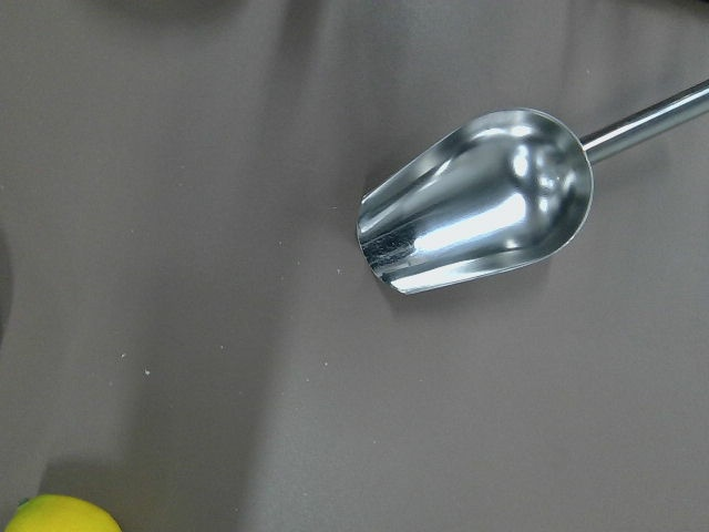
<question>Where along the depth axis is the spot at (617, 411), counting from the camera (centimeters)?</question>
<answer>approx. 35.1 cm</answer>
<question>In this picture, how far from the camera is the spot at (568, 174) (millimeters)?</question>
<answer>approx. 316 mm</answer>
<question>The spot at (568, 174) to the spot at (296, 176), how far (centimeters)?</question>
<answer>approx. 17.5 cm</answer>
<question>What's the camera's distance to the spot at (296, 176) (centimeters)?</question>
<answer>approx. 34.9 cm</answer>
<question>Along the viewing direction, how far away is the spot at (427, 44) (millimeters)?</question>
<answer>approx. 355 mm</answer>
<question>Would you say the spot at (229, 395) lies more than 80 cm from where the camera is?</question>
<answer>no</answer>
